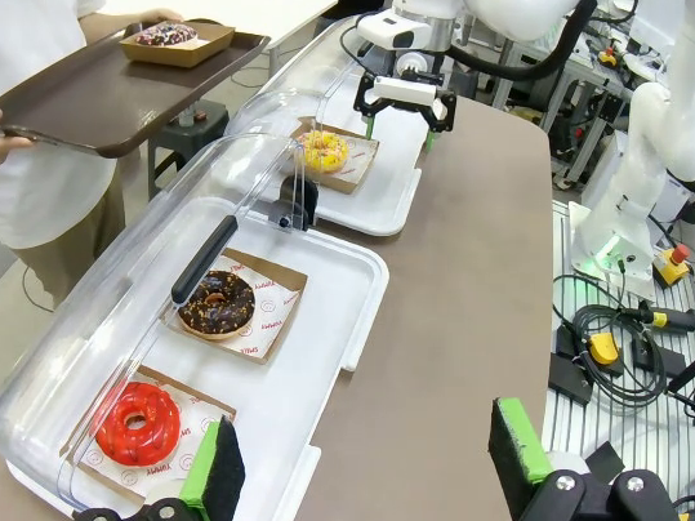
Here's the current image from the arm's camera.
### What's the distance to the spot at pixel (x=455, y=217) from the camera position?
735 mm

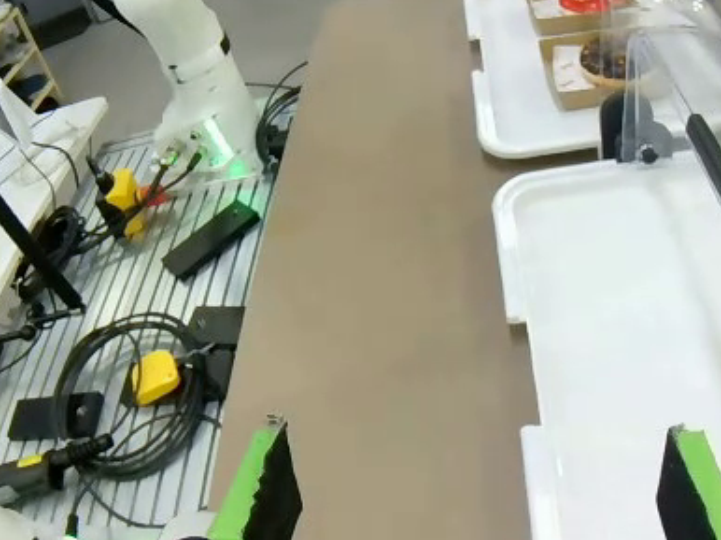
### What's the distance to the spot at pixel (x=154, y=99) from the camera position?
3066 mm

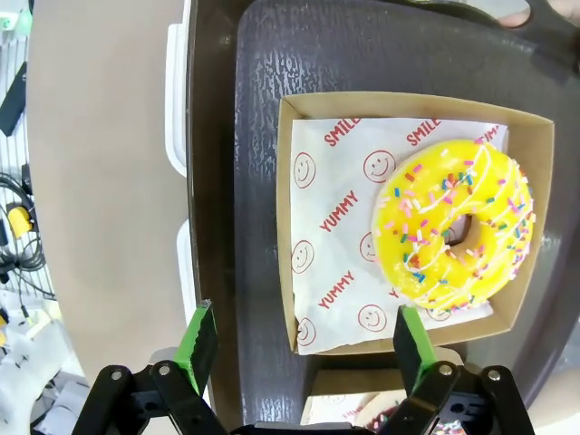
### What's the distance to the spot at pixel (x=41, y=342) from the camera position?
556 mm

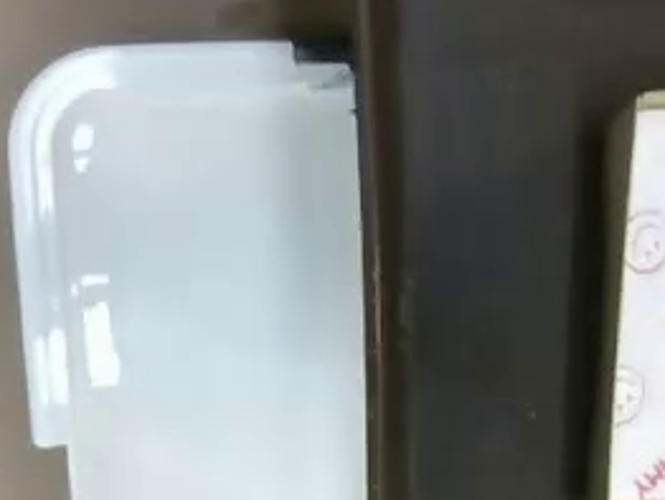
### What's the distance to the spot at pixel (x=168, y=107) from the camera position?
412 mm

